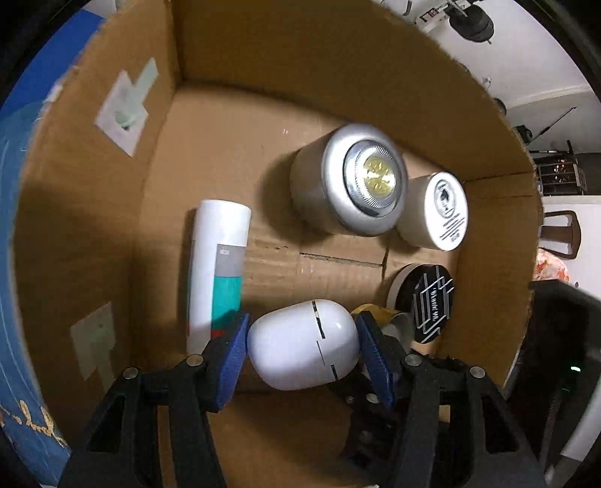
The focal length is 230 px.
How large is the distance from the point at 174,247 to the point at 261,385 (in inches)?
4.98

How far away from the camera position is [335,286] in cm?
18.4

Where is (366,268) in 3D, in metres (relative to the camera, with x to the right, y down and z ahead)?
(0.054, 0.012, 0.192)

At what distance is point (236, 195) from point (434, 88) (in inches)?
6.31

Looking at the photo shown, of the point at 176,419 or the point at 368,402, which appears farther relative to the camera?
the point at 368,402

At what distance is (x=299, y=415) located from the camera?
0.467 ft

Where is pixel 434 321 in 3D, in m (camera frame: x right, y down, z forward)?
(0.120, 0.062, 0.180)

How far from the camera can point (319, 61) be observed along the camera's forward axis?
0.108 m

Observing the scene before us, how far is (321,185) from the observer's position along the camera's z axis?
118 millimetres

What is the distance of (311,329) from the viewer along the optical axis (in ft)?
0.338

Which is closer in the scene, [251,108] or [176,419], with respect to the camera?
[176,419]

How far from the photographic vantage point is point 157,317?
13.7 cm

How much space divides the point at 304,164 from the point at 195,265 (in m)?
0.086

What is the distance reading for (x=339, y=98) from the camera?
144 mm

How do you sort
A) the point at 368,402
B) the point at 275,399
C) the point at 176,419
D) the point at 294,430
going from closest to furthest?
the point at 176,419 → the point at 368,402 → the point at 294,430 → the point at 275,399

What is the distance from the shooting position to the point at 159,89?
95 mm

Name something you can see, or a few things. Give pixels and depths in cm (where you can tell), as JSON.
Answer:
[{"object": "silver round light", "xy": [349, 180], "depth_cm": 11.9}, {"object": "dark bin", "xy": [560, 349]}, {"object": "teal band", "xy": [227, 300]}, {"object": "white egg-shaped case", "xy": [302, 343], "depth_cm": 10.0}, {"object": "white cream jar", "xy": [435, 210], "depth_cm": 15.9}, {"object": "cardboard box", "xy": [113, 233], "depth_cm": 9.6}]

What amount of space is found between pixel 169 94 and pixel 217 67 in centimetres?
3.9
